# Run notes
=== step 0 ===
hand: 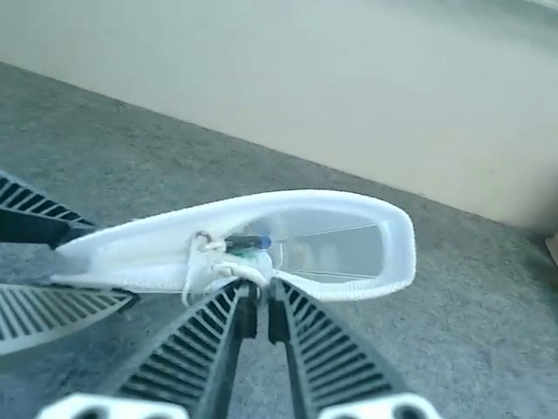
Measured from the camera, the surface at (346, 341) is 3.7 inches away.
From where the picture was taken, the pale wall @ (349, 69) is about 18.4 inches away.
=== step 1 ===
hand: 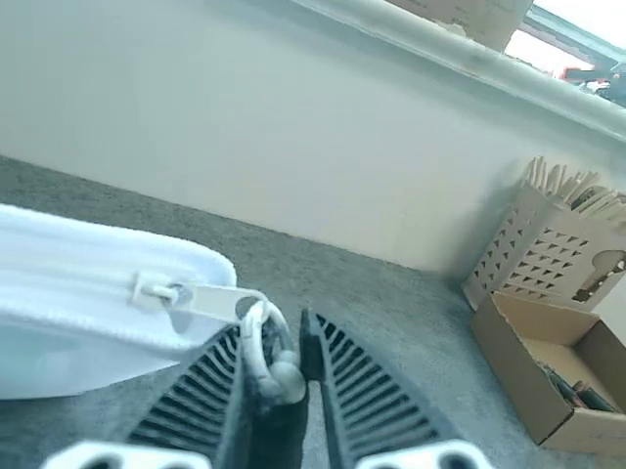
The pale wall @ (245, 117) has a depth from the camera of 19.8 inches.
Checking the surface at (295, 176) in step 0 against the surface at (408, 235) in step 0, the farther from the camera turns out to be the surface at (295, 176) in step 0.
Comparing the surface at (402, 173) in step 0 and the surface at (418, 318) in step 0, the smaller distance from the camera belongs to the surface at (418, 318) in step 0.
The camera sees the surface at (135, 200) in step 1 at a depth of 20.3 inches.
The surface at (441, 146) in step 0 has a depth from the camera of 20.3 inches.
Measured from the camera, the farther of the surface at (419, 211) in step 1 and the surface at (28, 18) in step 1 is the surface at (419, 211) in step 1.
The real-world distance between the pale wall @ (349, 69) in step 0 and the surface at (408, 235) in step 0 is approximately 14.4 inches.
